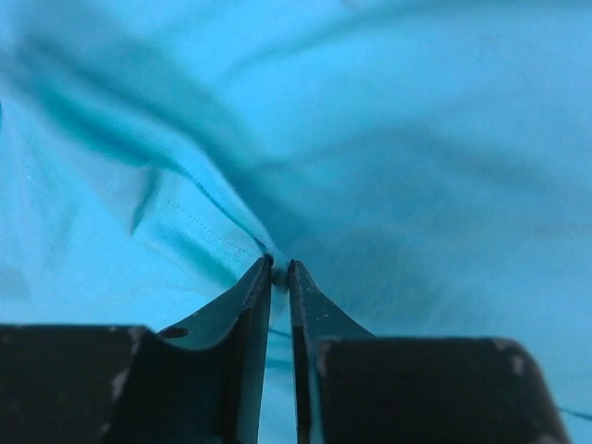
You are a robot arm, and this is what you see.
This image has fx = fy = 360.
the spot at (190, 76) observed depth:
0.157 m
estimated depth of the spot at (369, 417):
0.029 m
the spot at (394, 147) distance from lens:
0.167 m
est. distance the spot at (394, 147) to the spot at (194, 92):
0.093 m
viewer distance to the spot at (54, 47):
0.153 m
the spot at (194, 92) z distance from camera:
0.159 m
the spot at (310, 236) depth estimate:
0.176 m
